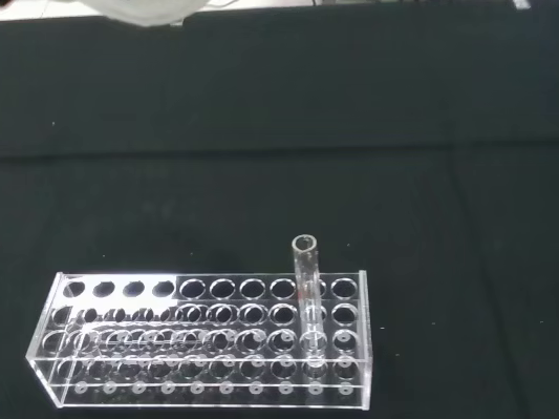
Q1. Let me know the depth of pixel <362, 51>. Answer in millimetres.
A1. 867 millimetres

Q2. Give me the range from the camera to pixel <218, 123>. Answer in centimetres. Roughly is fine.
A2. 77 centimetres

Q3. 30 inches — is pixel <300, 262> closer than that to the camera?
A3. yes

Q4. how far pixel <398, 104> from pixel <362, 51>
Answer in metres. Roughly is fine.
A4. 0.13 metres

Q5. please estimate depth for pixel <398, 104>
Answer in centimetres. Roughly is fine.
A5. 78 centimetres

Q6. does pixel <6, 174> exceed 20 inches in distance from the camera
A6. yes

